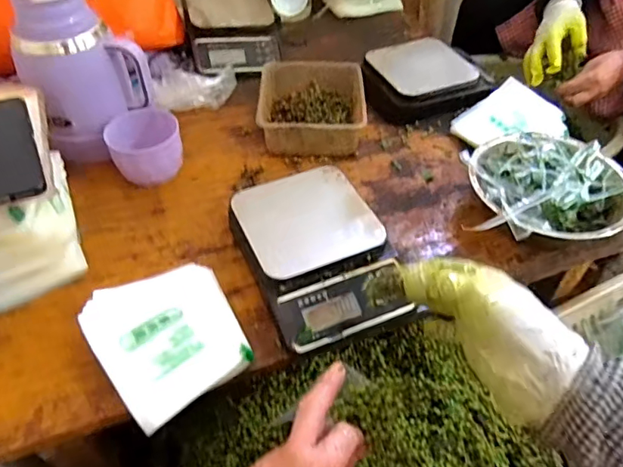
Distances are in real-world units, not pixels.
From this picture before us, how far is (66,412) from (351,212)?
0.35m

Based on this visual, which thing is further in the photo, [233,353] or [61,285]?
[61,285]

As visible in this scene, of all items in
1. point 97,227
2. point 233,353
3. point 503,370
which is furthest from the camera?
point 97,227

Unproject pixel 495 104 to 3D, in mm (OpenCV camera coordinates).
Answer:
(289, -202, 779)

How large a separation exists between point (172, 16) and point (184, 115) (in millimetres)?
210

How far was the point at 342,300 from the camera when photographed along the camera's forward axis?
519mm

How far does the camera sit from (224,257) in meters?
0.59

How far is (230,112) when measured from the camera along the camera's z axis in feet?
2.65

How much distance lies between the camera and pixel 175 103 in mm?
776

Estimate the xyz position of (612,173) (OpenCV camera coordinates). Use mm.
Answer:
(369, -73, 605)

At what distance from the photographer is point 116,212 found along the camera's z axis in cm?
64.6

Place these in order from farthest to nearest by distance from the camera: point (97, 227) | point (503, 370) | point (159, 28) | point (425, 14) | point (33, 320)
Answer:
point (425, 14) → point (159, 28) → point (97, 227) → point (33, 320) → point (503, 370)

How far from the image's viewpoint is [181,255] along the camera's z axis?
0.60 metres

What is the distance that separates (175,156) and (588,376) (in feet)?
1.80

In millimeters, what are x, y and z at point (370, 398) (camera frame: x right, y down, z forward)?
(46, 128, 385)

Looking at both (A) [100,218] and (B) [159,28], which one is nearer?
(A) [100,218]

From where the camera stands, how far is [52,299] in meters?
0.55

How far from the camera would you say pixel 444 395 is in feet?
1.70

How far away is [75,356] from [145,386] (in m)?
0.10

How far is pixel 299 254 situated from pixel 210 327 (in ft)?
0.39

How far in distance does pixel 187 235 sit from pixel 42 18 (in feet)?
1.03

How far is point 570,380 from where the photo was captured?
293 millimetres

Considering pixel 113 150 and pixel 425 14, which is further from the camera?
pixel 425 14
